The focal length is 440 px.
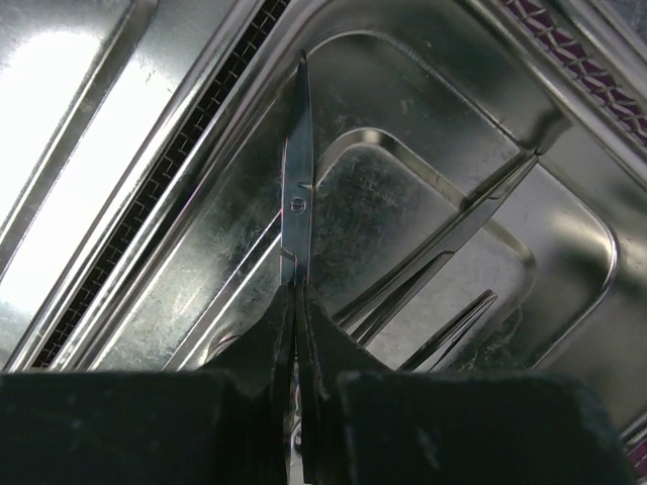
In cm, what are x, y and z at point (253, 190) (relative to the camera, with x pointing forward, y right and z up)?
(15.0, -2.4, 1.8)

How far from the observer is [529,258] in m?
0.167

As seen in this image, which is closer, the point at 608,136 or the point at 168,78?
the point at 608,136

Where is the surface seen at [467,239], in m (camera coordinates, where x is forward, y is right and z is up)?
(0.162, 0.052, 0.001)

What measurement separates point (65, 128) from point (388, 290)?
124 millimetres

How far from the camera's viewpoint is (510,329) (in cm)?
17.6

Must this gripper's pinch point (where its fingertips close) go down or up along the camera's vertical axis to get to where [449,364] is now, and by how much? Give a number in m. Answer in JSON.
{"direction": "down", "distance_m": 0.032}

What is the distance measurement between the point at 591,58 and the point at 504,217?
7.2 centimetres

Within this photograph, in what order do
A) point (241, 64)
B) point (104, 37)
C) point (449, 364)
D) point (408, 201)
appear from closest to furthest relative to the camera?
1. point (241, 64)
2. point (104, 37)
3. point (408, 201)
4. point (449, 364)

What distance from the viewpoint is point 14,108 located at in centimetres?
13.2

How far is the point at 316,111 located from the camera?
14.4cm

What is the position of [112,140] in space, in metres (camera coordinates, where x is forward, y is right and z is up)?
(0.138, -0.068, 0.033)

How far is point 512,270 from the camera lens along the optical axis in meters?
0.168

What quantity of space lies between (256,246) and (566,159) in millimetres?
109

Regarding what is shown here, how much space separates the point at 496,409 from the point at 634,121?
102 mm

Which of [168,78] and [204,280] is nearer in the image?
[168,78]

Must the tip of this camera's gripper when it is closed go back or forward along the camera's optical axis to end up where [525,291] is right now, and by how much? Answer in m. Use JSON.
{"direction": "forward", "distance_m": 0.022}

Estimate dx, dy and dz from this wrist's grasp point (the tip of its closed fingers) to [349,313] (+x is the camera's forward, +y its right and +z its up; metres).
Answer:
(0.017, 0.019, -0.010)

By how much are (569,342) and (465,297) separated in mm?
47

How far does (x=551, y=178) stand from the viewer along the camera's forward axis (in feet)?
0.516

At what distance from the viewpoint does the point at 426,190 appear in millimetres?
156

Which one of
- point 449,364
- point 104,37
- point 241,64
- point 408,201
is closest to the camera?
point 241,64

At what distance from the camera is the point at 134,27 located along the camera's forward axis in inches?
5.08

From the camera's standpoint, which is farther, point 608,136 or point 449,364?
point 449,364

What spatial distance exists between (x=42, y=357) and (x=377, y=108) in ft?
0.495

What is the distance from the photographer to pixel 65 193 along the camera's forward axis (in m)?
0.141

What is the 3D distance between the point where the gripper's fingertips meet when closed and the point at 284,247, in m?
0.017
